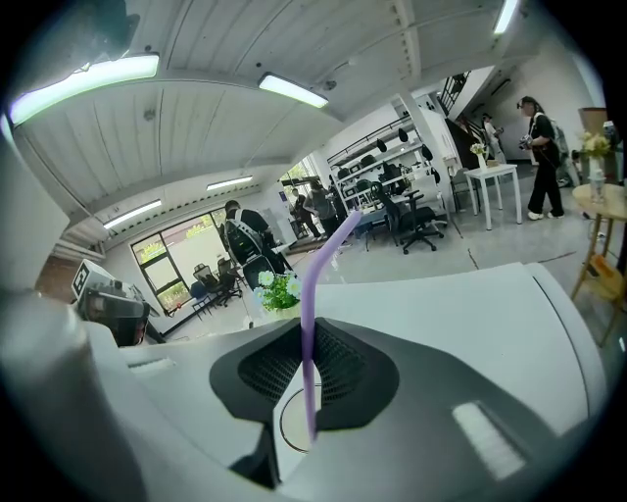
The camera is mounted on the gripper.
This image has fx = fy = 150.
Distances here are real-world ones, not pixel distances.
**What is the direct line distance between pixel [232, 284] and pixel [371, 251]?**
344.7 centimeters.

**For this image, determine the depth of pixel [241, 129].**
202.0 centimeters.

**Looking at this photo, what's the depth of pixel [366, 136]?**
655.8 centimeters.

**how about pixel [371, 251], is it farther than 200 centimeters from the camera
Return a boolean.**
True

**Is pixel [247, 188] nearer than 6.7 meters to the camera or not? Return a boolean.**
True

